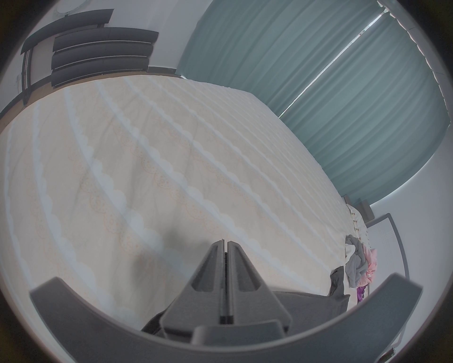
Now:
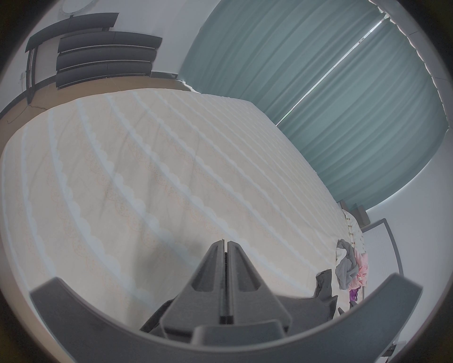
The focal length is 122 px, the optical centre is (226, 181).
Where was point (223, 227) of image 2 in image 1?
[228, 226]
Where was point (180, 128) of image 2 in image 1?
[176, 111]
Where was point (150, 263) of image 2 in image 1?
[132, 275]
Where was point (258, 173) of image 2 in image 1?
[265, 162]
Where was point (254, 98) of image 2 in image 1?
[254, 90]
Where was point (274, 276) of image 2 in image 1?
[288, 281]
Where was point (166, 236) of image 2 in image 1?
[153, 239]
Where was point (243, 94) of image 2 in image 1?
[243, 86]
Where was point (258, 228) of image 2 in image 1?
[270, 225]
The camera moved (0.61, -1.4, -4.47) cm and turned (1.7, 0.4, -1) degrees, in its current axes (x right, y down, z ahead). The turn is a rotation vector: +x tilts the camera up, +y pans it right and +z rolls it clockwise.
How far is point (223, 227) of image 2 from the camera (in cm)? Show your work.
Same point in image 1: (228, 226)
Lens distortion: small
Corrected for the turn = (228, 226) rotated by (-1.7, -0.4, 1) degrees = (226, 230)
Shift in x = 226 - 223 = 3 px, too small to triangulate
Depth ≈ 20.6 cm
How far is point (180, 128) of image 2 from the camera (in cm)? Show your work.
Same point in image 1: (176, 111)
Lens distortion: too large to triangulate
Depth ≈ 28.3 cm
